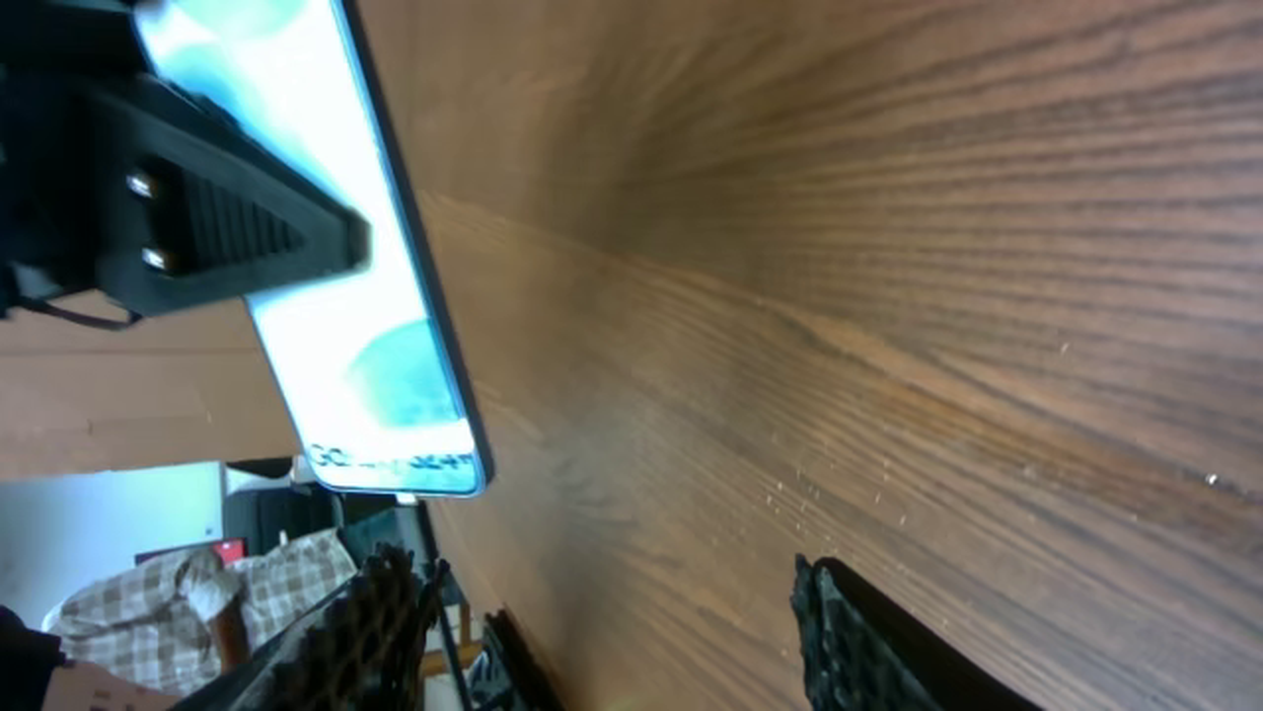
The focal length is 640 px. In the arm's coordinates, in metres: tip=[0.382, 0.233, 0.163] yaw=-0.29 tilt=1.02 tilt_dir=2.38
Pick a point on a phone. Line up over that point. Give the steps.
Phone: at (358, 336)
Going straight down, the gripper lands at: (1098, 458)
Offset right in the image ≈ -0.123 m
Offset up in the image ≈ 0.035 m
Image right, in the arm's axes = (cos(yaw), sin(yaw)) = (cos(-0.29), sin(-0.29)) = (0.958, -0.286)
Image up, in the arm's axes = (-sin(yaw), cos(yaw)) = (0.286, 0.958)
Move = offset right × image right + offset up × image up = -0.123 × (0.958, -0.286) + 0.035 × (0.286, 0.958) = (-0.108, 0.069) m
Goal = tip + move = (0.382, 0.233) + (-0.108, 0.069) = (0.274, 0.302) m
Length of the move = √((-0.108)² + 0.069²) = 0.128 m
Lined up before the move (within 0.02 m)? 0.128 ≥ 0.02, so no
